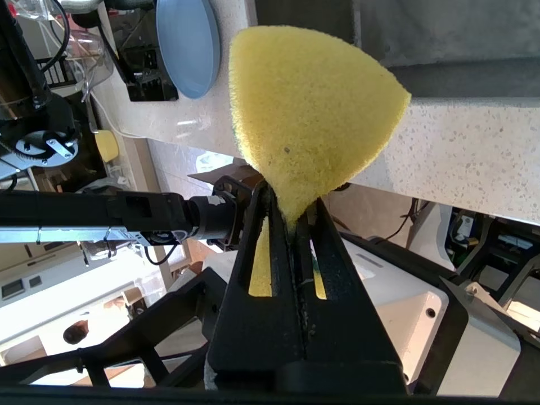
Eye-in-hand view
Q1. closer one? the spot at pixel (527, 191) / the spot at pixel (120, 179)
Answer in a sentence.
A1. Depth-wise, of the spot at pixel (527, 191) and the spot at pixel (120, 179), the nearer is the spot at pixel (527, 191).

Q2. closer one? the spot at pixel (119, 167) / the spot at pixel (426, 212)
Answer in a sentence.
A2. Depth-wise, of the spot at pixel (119, 167) and the spot at pixel (426, 212), the nearer is the spot at pixel (426, 212).

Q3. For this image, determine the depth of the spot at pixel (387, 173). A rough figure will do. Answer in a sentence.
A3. In this image, the depth of the spot at pixel (387, 173) is roughly 16 inches.

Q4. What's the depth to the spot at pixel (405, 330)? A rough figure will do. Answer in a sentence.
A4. The spot at pixel (405, 330) sits 17 inches from the camera.

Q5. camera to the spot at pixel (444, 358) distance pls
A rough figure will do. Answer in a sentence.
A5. The spot at pixel (444, 358) appears at a camera distance of 17 inches.

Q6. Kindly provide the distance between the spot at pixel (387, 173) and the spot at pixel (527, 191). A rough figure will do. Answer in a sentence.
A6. Measured point to point, the spot at pixel (387, 173) and the spot at pixel (527, 191) are 5 inches apart.

